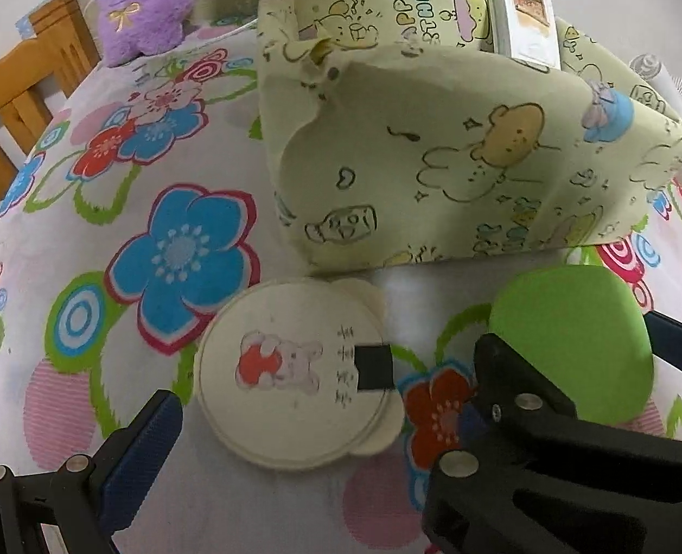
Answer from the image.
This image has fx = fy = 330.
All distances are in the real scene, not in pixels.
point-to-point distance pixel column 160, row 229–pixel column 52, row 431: 12 cm.
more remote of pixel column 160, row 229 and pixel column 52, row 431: Pixel column 160, row 229.
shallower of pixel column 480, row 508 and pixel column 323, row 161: Pixel column 480, row 508.
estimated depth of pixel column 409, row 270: 15 cm.
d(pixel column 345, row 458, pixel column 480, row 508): 7 cm.
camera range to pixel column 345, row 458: 11 cm.
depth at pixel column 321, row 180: 9 cm.
